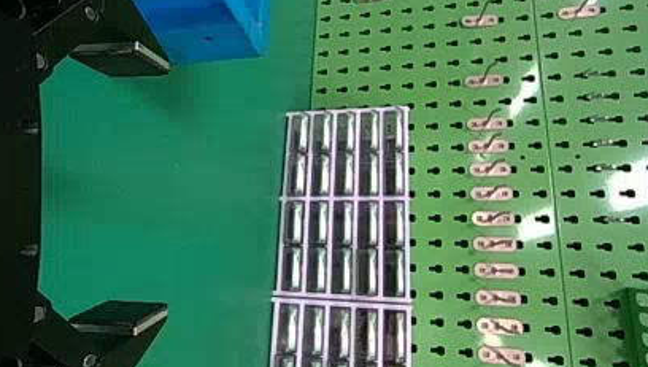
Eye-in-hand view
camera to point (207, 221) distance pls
390 mm.
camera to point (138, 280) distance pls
293 mm.
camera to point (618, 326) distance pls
577 mm.
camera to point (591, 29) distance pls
713 mm.
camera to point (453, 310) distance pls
640 mm.
